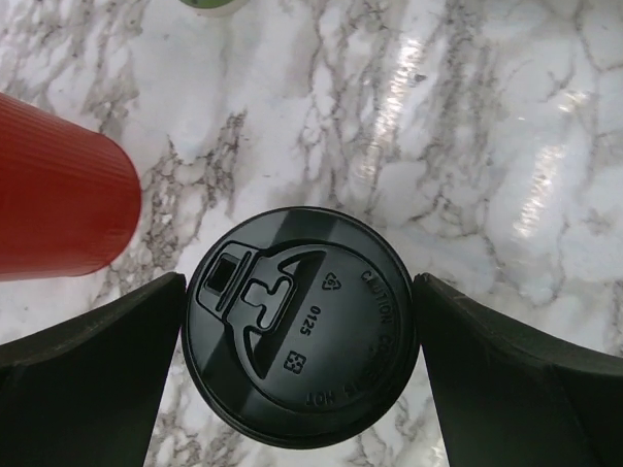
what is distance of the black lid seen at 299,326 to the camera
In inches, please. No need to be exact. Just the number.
5
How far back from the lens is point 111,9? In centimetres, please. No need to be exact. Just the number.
29
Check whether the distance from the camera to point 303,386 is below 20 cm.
Yes.
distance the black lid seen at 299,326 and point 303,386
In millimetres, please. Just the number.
19
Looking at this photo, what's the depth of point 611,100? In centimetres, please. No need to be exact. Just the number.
24
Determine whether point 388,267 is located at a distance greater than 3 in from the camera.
Yes.
